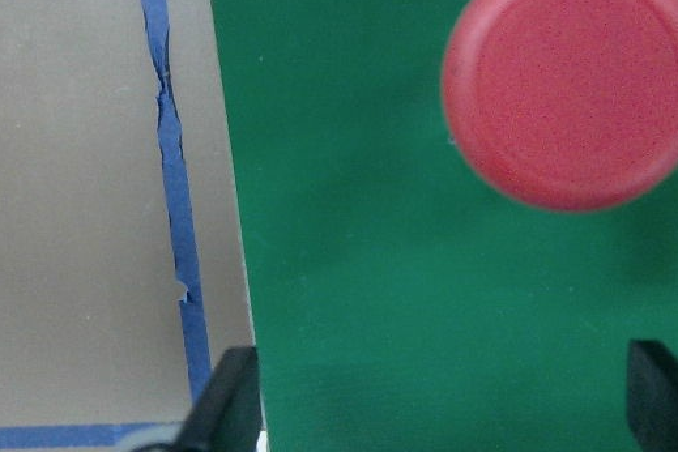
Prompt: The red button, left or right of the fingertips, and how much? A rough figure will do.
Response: Right 0.03 m.

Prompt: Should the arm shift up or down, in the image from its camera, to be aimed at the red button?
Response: Up.

